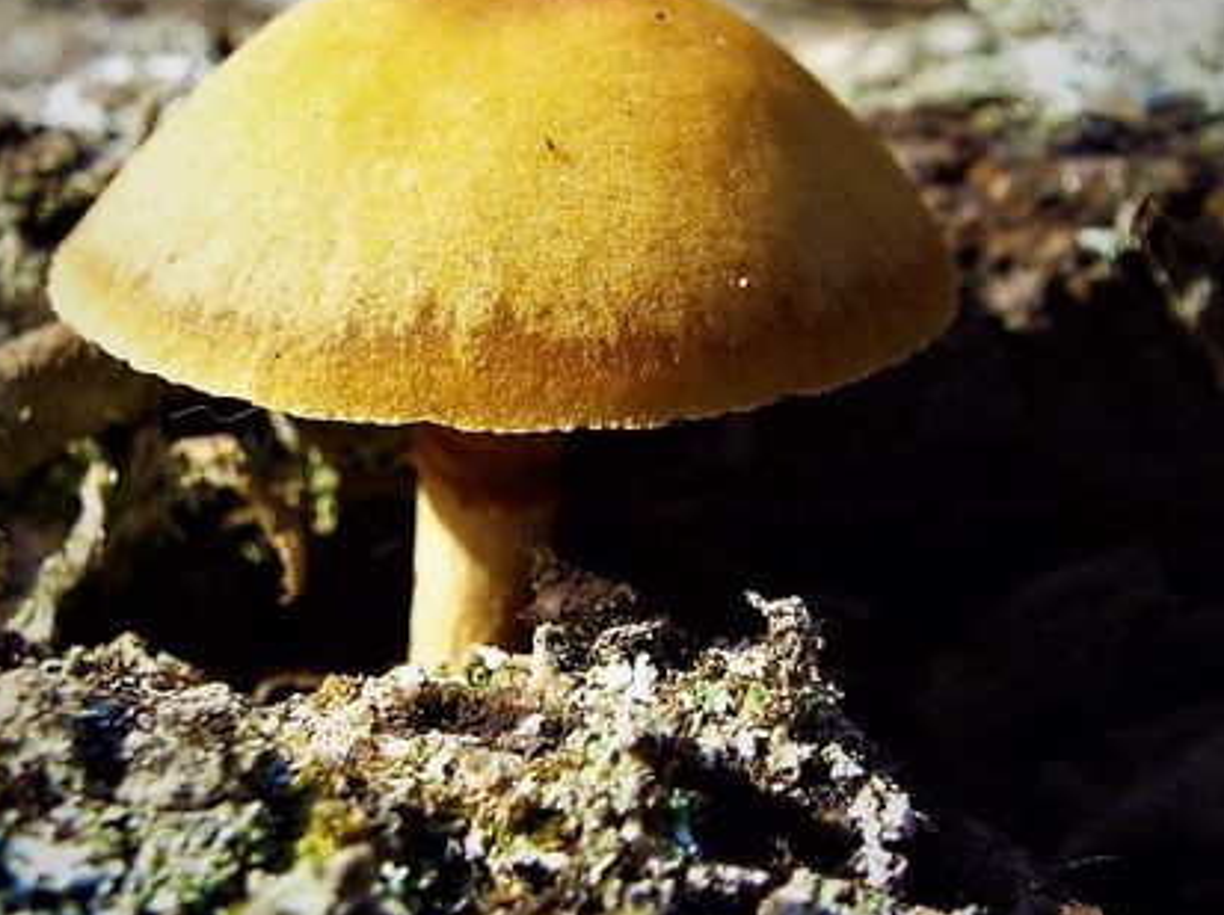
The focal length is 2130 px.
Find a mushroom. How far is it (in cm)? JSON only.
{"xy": [508, 238], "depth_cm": 6.5}
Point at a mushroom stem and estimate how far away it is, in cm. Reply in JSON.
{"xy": [478, 537], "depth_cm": 7.6}
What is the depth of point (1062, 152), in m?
0.089
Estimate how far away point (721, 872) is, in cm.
6.2
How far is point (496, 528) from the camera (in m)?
0.076
